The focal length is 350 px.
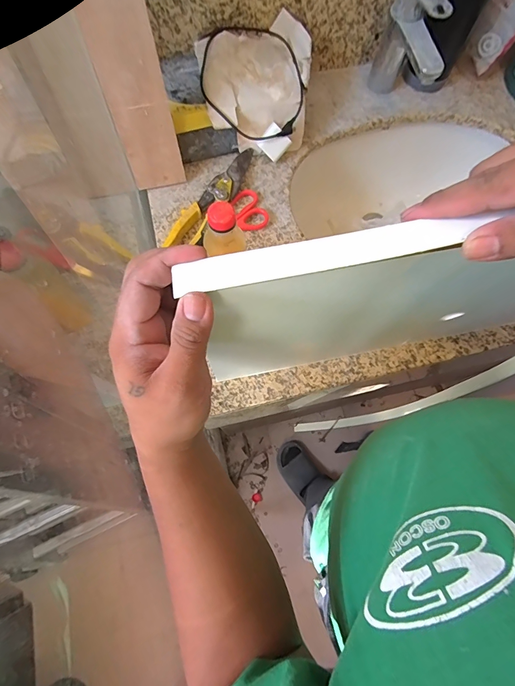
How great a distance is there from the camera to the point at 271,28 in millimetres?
576

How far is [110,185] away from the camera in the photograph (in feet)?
2.14

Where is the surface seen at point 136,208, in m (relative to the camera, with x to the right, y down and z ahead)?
(-0.199, -0.221, 0.581)

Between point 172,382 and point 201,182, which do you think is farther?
point 201,182

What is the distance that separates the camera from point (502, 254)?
197mm

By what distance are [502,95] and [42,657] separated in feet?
6.42

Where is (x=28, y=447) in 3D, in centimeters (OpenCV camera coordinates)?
(-41.1, 18.7, 63.5)

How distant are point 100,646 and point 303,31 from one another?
1832mm

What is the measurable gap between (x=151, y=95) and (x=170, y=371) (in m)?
0.45

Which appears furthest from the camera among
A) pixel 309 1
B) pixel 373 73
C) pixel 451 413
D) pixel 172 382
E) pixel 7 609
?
pixel 7 609

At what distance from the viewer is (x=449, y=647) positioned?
162 millimetres

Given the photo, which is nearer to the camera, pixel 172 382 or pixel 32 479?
pixel 172 382

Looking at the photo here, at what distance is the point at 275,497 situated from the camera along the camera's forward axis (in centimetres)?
127.3

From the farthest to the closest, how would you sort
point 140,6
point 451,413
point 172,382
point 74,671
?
point 74,671 → point 140,6 → point 451,413 → point 172,382

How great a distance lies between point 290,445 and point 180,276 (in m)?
1.17

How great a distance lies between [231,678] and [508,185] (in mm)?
368

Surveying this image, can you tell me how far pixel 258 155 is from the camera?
0.61m

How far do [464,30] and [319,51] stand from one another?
0.24 meters

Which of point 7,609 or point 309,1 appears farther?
point 7,609

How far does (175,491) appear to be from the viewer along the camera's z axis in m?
0.25

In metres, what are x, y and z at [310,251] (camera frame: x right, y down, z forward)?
(0.032, -0.055, 0.214)

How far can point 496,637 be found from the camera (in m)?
0.15

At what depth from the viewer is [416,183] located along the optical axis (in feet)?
2.53
